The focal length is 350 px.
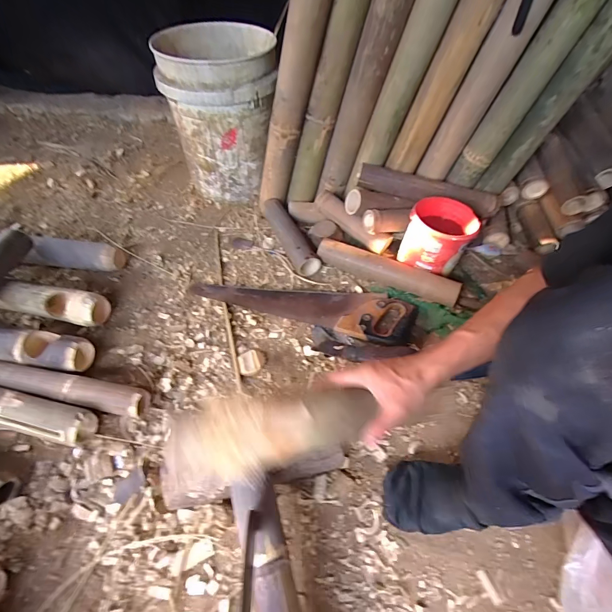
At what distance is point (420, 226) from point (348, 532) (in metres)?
0.57

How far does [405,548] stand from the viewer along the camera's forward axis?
0.50 metres

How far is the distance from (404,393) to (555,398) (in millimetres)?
231

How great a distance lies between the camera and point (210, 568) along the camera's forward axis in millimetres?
478

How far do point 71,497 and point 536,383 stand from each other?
0.65 meters

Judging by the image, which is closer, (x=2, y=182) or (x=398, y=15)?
(x=398, y=15)

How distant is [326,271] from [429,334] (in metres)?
0.28

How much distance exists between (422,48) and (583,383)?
2.550 feet

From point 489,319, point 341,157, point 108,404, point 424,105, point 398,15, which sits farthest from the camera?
point 341,157

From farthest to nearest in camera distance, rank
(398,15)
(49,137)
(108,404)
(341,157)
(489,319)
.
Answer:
(49,137) > (341,157) > (398,15) > (108,404) > (489,319)

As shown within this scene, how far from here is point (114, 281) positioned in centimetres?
82.9

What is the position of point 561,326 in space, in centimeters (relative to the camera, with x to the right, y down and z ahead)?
(13.9, 1.1, 18.8)

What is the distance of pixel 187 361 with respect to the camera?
692 millimetres

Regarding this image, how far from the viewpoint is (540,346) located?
7.68 inches

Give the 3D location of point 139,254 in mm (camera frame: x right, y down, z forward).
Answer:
(-426, -131, 886)

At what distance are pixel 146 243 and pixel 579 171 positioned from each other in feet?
3.62

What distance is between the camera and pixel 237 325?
29.54 inches

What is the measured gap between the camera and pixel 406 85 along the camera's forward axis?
2.403 feet

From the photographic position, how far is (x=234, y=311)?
30.35 inches

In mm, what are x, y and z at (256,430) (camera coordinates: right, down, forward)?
(-54, 137, 382)

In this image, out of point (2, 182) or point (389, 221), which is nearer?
point (389, 221)

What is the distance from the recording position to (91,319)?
700mm
